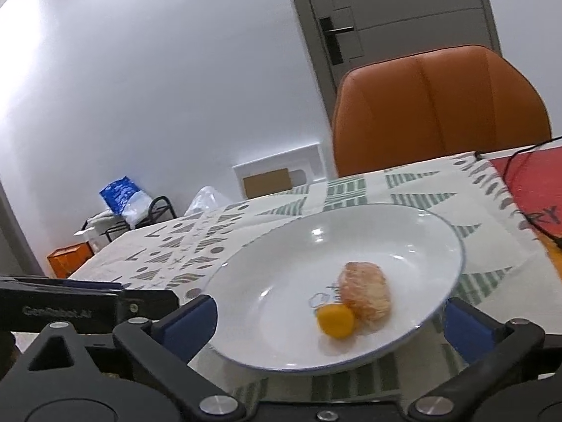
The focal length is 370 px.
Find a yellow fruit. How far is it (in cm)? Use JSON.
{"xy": [336, 321], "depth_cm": 23.9}
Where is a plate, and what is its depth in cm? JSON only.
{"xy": [278, 270], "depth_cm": 33.3}
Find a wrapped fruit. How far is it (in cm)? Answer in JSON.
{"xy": [365, 290], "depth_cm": 25.8}
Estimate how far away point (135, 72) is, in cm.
169.8
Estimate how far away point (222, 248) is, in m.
0.445
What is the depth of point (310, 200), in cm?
51.1
